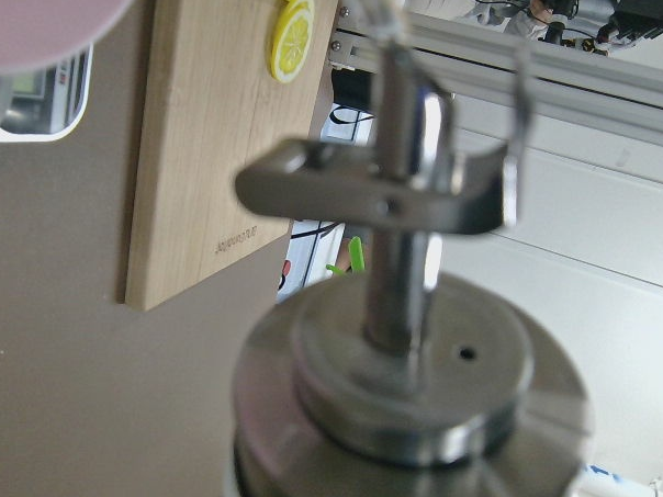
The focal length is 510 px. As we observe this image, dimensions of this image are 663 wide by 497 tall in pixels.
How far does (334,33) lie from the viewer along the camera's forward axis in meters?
0.520

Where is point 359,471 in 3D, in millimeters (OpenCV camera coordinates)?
(7, 53, 120)

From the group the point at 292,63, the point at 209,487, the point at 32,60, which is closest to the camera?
the point at 32,60

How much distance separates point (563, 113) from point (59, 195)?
433 mm

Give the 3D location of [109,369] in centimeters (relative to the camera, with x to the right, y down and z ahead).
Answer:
(-15.4, 8.4, 35.0)

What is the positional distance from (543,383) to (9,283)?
242 mm

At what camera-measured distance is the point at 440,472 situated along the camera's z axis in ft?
0.391

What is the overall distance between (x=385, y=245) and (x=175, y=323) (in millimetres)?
332

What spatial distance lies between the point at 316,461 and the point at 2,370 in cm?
21.7

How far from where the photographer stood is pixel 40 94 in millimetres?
205

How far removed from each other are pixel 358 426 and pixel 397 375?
0.059 ft

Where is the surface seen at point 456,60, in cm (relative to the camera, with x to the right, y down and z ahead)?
(12.1, -18.3, 49.6)

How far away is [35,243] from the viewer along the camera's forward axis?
25.4cm

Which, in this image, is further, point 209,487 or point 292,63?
point 209,487

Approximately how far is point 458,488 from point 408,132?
8.2 centimetres

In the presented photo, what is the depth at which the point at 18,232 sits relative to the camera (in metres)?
0.242

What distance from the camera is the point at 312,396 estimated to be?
5.17 inches

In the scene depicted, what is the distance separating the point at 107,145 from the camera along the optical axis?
27.9 centimetres

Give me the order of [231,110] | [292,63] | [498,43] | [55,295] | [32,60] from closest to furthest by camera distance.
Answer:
[32,60] → [55,295] → [231,110] → [292,63] → [498,43]

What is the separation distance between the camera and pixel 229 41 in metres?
0.328

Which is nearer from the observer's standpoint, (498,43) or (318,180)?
(318,180)

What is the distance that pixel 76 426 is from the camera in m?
0.336

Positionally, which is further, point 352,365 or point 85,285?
point 85,285
